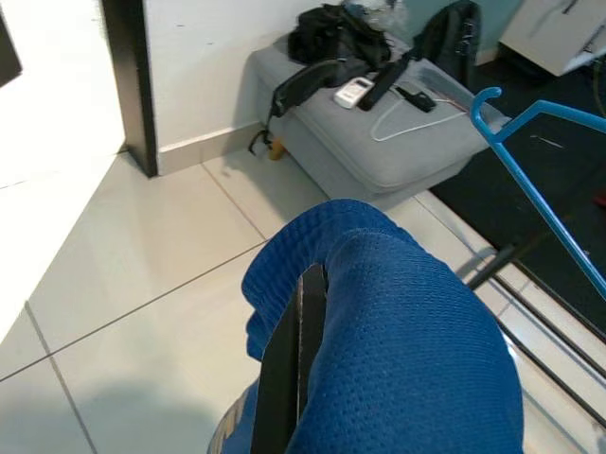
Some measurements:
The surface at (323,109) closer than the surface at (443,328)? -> no
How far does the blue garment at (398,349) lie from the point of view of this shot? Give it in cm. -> 6.8
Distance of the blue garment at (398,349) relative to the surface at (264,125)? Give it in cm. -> 110.9
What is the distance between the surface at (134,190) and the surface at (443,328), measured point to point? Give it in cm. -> 105.6
